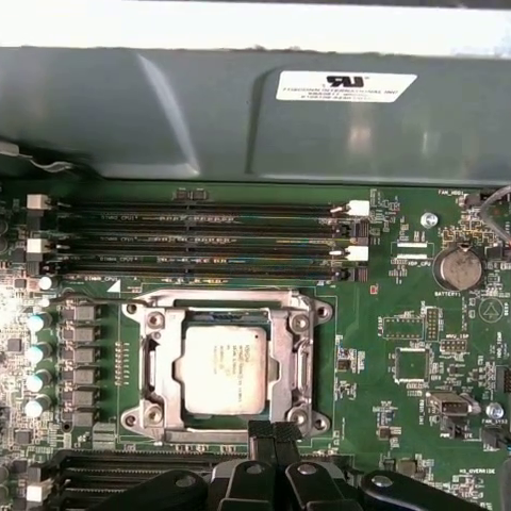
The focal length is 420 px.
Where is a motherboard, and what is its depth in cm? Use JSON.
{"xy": [120, 322], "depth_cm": 20.8}
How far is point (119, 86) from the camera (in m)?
0.110
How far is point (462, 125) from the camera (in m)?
0.123
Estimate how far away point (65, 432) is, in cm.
20.9
